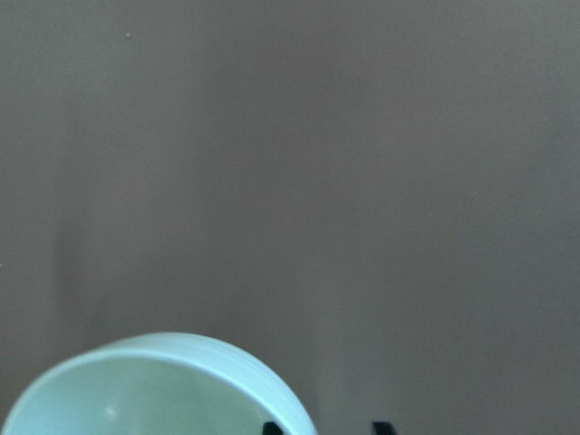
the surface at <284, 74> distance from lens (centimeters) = 22.1
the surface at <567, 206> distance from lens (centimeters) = 18.2
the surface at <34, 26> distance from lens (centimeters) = 27.1
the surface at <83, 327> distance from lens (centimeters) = 24.1
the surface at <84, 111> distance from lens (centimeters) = 25.3
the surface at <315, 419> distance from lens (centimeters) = 20.0
